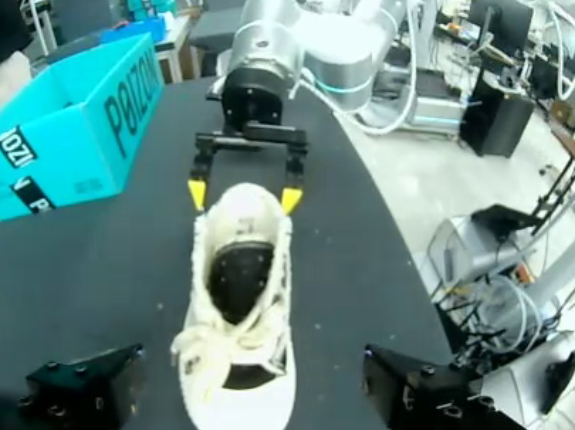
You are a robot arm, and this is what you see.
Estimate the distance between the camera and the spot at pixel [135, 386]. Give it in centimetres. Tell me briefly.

8.2 centimeters from the camera.

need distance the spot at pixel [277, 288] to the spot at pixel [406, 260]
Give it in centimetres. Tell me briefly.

roughly 19.8 centimeters

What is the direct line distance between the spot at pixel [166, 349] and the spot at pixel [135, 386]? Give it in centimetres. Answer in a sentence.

It's about 19.4 centimeters.

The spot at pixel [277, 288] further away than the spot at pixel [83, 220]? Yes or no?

No.

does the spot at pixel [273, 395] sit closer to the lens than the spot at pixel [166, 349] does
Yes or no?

Yes.

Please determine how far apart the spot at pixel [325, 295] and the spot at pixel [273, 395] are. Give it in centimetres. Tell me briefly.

Close to 13.0 centimeters.

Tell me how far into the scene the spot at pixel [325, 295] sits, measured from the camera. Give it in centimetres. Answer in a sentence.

The depth is 30.5 centimeters.

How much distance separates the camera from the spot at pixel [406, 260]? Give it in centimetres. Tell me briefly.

Depth: 34.4 centimeters.

